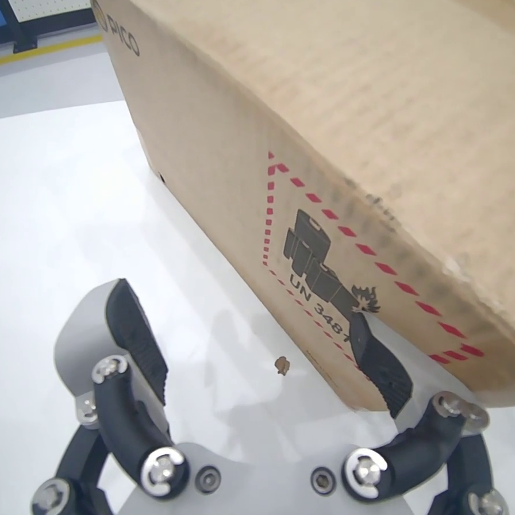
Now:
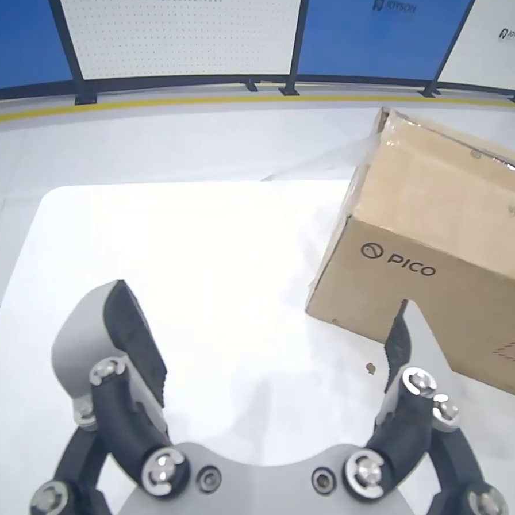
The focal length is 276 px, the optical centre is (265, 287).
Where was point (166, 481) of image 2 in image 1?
on the gripper
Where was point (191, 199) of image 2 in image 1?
[54, 134]
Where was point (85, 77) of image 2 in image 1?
[20, 19]
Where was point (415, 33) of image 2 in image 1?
out of view
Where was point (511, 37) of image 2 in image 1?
out of view
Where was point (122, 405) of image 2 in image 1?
on the gripper
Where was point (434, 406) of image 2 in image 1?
on the gripper
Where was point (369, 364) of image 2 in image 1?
[281, 359]
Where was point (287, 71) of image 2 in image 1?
out of view
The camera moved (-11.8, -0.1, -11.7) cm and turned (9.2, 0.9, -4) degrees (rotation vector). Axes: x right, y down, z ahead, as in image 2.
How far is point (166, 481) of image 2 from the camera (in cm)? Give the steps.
In image 1: it moves with the camera, so can't triangulate
Depth: about 5.2 cm
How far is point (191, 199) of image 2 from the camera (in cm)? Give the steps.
In image 1: (54, 134)
Lens distortion: too large to triangulate
Depth: about 44.0 cm
